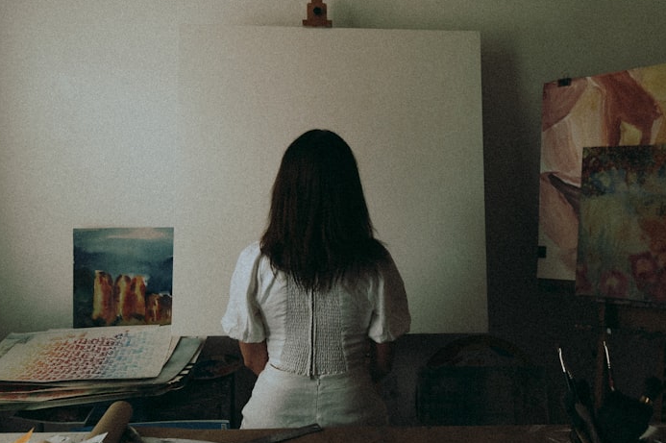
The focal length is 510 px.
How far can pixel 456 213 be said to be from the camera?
1.87 m

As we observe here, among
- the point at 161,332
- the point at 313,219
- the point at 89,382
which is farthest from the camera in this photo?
the point at 161,332

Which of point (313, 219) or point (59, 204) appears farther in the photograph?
point (59, 204)

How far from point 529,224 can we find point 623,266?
1.53ft

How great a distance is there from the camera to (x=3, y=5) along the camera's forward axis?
1.85m

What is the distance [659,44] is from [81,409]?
2524 mm

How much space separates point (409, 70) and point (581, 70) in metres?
0.77

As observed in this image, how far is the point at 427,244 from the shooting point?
187 centimetres

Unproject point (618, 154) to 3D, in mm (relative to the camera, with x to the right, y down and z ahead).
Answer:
(956, -227, 1695)

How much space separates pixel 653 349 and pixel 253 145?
1.79m

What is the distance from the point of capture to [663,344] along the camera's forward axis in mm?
1736

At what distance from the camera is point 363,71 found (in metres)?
1.83

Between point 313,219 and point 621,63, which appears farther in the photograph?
point 621,63

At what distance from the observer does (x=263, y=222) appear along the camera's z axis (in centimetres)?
181

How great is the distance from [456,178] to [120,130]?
4.21 feet

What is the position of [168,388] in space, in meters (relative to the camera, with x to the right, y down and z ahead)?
(-0.51, 0.51, 1.61)

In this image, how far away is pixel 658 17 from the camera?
2.03 meters

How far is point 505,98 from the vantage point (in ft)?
6.76

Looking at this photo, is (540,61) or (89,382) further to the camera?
(540,61)

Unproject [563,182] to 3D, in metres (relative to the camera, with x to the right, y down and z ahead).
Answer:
(0.82, -0.14, 1.81)

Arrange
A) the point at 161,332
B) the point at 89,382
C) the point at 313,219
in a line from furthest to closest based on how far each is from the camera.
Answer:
the point at 161,332, the point at 89,382, the point at 313,219

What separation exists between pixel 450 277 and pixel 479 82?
729mm

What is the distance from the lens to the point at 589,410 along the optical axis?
0.76 metres
